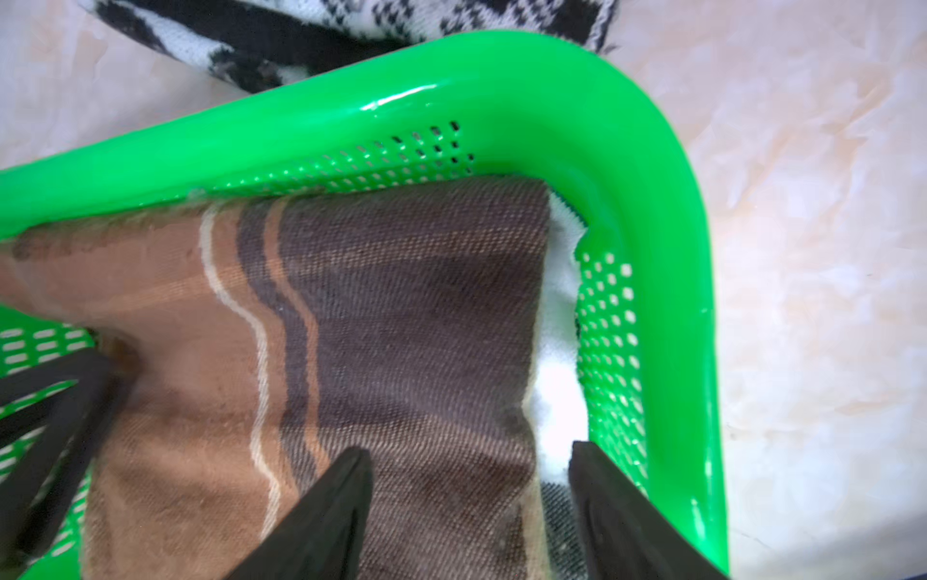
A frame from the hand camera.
Prompt: Compute the x-y correction (end-effector frame, no approach) needed to point the gripper at the green basket at (478, 103). Answer in cm. Return JSON. Positive means left and up.
Response: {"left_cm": -0.4, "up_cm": 9.0}

Prompt: Suppose you drive the end effector forward by 10 cm. Would you still come up short of the green basket at (478, 103)? Return JSON.
Response: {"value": false}

